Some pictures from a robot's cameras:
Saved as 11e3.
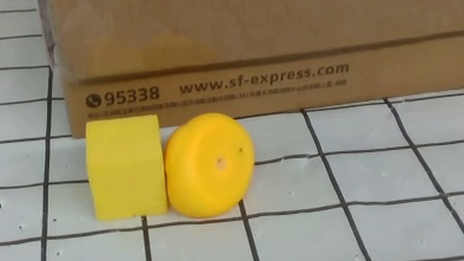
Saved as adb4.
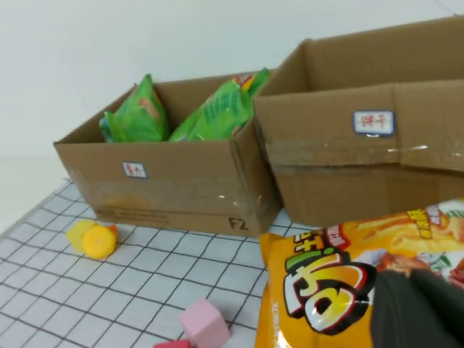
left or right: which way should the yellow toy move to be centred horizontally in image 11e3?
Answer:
right
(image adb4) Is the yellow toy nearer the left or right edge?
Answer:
left
